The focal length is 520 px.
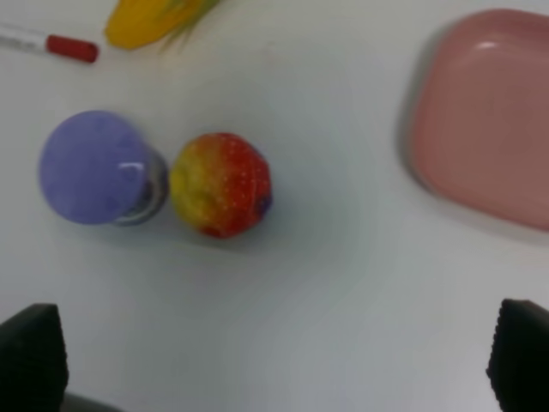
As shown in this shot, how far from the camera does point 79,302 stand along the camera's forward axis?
0.36 meters

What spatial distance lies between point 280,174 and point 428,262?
110 mm

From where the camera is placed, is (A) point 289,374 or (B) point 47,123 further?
(B) point 47,123

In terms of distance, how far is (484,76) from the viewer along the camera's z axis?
0.34 metres

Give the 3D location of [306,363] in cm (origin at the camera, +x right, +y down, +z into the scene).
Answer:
(1.9, 9.6, 32.2)

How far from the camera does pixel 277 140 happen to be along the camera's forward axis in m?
0.36

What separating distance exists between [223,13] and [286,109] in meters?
0.09

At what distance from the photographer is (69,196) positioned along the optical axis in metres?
0.32

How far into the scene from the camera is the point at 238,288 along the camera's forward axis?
13.38 inches

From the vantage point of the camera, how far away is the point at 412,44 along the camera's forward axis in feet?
1.18

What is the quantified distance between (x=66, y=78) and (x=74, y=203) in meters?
0.13

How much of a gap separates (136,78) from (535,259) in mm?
298

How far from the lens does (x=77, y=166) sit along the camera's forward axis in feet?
1.06

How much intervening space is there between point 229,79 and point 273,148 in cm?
6.3

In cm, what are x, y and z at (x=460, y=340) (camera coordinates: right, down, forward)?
(10.8, 7.8, 30.9)

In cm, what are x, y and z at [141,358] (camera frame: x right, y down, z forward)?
(-8.7, 9.8, 34.1)

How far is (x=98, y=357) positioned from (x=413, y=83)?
0.908ft

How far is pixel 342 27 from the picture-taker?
0.37 m

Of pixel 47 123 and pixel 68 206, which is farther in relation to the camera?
pixel 47 123

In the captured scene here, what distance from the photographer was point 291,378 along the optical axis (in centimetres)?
32.1

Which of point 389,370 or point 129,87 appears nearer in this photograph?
point 389,370
